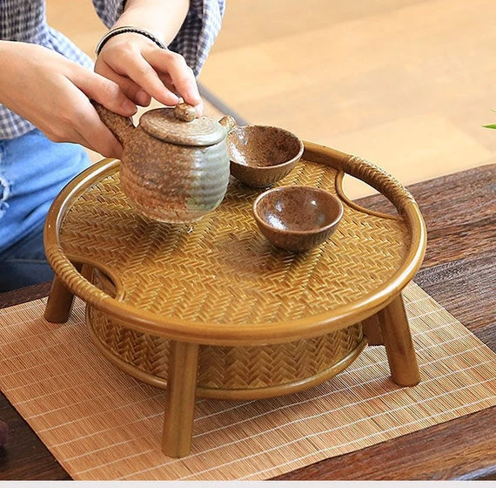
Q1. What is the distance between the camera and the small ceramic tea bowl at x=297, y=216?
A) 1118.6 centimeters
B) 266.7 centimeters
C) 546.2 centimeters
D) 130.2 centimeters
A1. D) 130.2 centimeters

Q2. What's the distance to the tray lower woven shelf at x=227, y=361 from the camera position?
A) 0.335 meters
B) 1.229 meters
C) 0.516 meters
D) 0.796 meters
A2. B) 1.229 meters

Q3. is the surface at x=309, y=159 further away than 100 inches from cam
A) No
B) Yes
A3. A) No

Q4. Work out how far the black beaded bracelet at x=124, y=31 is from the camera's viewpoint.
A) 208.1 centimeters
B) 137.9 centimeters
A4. B) 137.9 centimeters

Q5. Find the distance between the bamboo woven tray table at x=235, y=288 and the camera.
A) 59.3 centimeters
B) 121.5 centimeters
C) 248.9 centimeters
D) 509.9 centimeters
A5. B) 121.5 centimeters

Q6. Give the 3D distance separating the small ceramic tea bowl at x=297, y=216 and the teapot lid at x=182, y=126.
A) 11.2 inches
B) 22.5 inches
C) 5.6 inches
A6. C) 5.6 inches

